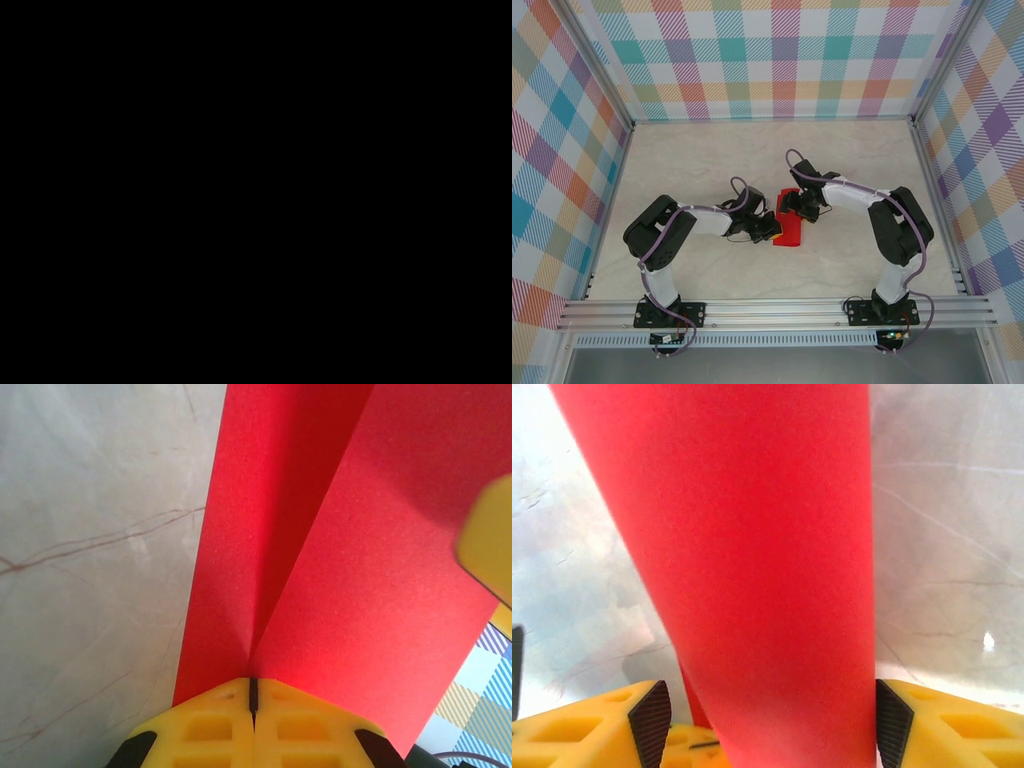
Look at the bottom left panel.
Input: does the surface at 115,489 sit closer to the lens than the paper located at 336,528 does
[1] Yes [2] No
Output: 1
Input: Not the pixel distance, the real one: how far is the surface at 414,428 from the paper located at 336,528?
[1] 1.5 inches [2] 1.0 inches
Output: 2
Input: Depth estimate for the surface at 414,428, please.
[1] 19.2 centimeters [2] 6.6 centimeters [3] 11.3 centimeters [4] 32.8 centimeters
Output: 2
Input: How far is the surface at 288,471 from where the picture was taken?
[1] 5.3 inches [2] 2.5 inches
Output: 2
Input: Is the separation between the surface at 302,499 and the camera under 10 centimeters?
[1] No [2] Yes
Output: 2
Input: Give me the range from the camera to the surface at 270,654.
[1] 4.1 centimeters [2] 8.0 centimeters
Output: 2
